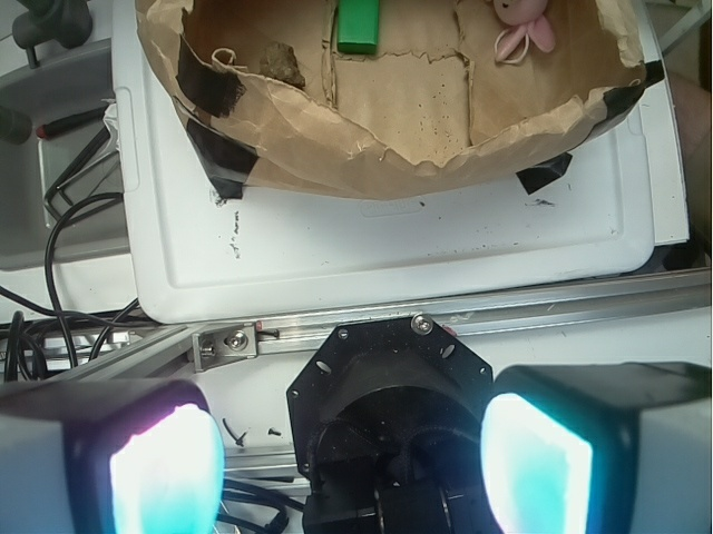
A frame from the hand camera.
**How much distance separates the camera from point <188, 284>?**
Its depth is about 0.275 metres.

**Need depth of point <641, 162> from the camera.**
Looks like 0.268 metres.

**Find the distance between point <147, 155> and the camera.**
Estimated at 0.273 metres.

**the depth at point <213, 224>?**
0.274 metres or so.

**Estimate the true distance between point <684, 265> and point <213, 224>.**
About 0.369 metres, straight-line.

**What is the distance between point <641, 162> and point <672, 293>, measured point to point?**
Somewhere around 0.105 metres.

